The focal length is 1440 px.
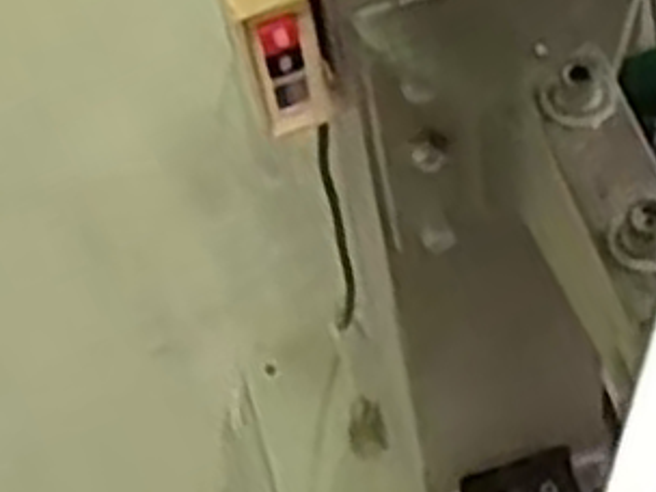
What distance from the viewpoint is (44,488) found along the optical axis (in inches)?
68.49

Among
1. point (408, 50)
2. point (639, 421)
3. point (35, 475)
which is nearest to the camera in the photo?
point (639, 421)

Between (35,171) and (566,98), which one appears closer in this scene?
(566,98)

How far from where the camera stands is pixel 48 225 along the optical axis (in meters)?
1.80

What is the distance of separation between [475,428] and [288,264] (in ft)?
2.34

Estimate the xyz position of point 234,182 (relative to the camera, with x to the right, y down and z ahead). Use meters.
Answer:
(-0.114, -0.078, 1.786)

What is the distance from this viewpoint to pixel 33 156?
5.983ft

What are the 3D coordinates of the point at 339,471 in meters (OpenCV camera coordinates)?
(0.012, 0.227, 1.451)

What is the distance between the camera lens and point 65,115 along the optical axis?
6.009 ft

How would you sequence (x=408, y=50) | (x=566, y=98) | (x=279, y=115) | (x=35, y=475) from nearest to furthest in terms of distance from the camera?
1. (x=566, y=98)
2. (x=408, y=50)
3. (x=279, y=115)
4. (x=35, y=475)

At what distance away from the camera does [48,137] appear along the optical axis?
5.999ft

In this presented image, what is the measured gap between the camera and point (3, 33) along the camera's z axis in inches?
75.31

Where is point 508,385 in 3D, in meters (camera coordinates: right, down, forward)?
(0.132, 0.102, 1.052)

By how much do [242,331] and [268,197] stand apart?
0.548ft

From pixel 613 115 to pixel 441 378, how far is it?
0.48 meters

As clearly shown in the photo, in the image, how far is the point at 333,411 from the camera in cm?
147.0

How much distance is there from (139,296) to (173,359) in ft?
0.29

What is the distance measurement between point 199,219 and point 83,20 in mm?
314

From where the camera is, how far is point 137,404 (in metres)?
1.76

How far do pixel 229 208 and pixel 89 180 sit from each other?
0.18 metres

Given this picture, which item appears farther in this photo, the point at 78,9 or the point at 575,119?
the point at 78,9

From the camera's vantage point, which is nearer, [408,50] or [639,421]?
[639,421]

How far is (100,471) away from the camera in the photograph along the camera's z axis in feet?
5.71
